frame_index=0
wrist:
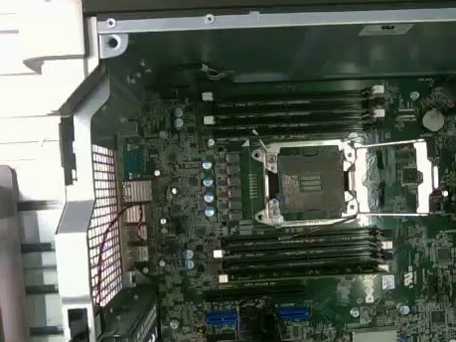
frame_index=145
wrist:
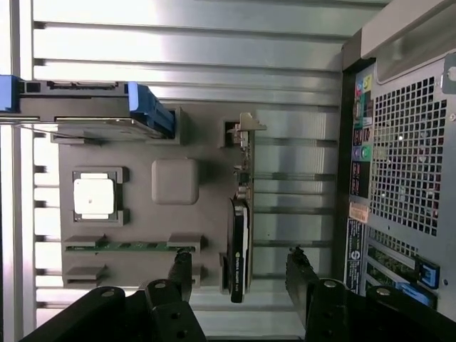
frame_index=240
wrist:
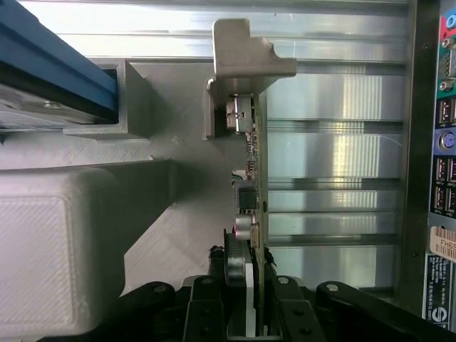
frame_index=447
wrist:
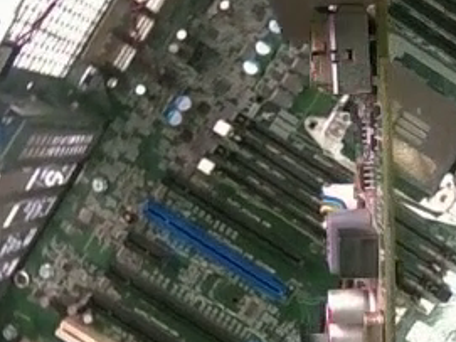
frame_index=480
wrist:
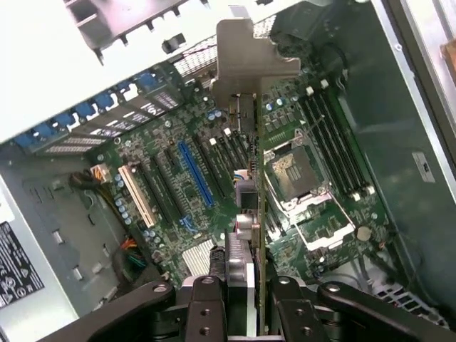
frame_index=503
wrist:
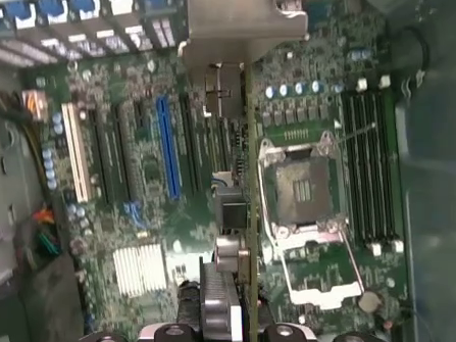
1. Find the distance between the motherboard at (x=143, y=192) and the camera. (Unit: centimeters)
about 36.5 cm
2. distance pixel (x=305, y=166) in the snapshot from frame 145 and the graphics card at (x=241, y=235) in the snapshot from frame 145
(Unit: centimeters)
about 12.8 cm
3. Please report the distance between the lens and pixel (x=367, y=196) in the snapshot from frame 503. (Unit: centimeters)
about 37.6 cm
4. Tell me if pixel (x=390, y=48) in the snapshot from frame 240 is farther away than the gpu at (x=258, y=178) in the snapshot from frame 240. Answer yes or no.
yes
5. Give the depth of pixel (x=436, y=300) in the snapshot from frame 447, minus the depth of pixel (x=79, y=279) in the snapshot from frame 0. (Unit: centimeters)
15.5 cm
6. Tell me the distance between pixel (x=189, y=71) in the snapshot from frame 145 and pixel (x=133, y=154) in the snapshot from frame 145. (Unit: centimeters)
about 11.2 cm
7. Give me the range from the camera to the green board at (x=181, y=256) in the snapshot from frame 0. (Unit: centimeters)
about 34.7 cm
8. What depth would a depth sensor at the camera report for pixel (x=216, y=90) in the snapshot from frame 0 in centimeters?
about 34.6 cm
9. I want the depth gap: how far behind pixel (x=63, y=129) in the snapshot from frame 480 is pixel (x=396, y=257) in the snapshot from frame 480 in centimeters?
about 13.4 cm
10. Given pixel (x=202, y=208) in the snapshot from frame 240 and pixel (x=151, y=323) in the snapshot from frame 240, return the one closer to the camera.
pixel (x=151, y=323) in the snapshot from frame 240
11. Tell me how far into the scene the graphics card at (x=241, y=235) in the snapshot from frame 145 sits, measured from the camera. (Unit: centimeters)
about 24.6 cm
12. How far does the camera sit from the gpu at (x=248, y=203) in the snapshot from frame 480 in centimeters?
about 13.0 cm
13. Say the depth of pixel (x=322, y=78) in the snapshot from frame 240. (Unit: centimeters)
about 18.9 cm
